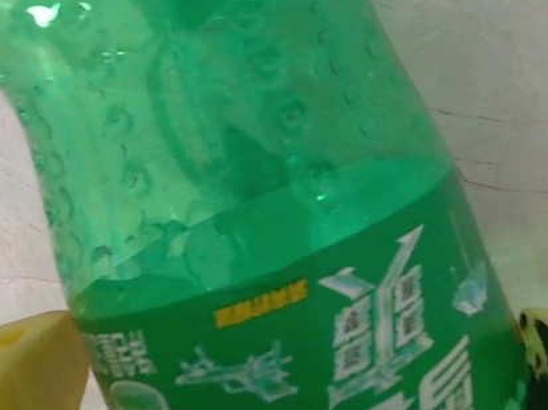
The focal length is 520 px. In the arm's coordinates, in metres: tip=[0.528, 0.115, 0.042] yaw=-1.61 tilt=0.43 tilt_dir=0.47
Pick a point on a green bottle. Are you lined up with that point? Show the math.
Green bottle: pixel (284, 291)
Where the gripper would land: (299, 337)
Error right in the picture ~ 0.004 m
Error up in the picture ~ 0.019 m
Picture right, in the arm's axes = (cos(yaw), sin(yaw)) = (cos(-1.61), sin(-1.61)) = (-0.039, -0.999)
Picture up, in the arm's axes = (-sin(yaw), cos(yaw)) = (0.999, -0.039)
Move = error right * picture right + error up * picture up = 0.004 * (-0.039, -0.999) + 0.019 * (0.999, -0.039) = (0.019, -0.005) m
Target = tip + move = (0.528, 0.115) + (0.019, -0.005) = (0.547, 0.110) m
Distance to move = sqrt(0.019**2 + (-0.005)**2) = 0.01965 m
Lined up (within 0.02 m)? 0.01965 < 0.02, so yes
